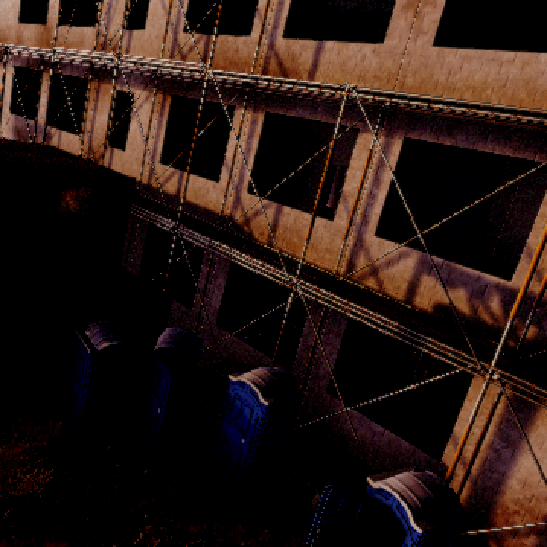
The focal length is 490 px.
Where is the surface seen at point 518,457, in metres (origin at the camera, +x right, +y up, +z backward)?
(4.54, -3.43, -9.55)

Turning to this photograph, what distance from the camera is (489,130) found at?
31.3 ft

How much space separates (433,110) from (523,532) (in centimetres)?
821

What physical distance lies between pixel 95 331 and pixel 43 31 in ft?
53.8

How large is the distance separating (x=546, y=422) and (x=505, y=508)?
6.30ft

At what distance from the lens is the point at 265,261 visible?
37.1ft

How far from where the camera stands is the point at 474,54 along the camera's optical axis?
31.5 feet

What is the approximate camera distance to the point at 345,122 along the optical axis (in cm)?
1139

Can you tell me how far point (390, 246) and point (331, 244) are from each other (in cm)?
150

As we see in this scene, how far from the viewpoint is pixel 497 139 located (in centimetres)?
945

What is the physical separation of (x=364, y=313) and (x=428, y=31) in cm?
589

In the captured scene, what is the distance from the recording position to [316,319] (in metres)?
12.2

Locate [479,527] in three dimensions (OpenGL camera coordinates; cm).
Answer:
(402, -502, -1006)

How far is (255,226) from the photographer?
43.4ft

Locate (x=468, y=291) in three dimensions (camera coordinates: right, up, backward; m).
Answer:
(3.80, -0.35, -9.93)

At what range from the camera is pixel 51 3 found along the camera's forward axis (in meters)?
19.5

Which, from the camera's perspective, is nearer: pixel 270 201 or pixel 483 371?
pixel 483 371

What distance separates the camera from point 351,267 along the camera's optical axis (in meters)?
11.5

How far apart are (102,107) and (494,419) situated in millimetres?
15842
